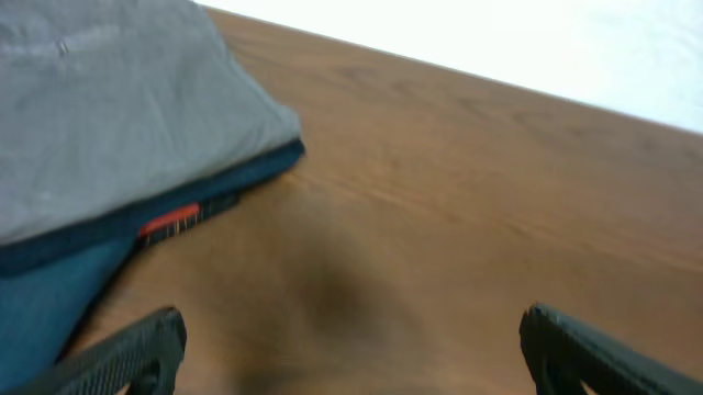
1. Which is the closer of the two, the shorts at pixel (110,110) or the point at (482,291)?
Pretty sure it's the shorts at pixel (110,110).
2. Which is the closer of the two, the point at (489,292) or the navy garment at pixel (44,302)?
Pretty sure it's the navy garment at pixel (44,302).
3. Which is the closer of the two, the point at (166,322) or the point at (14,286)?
Pretty sure it's the point at (166,322).
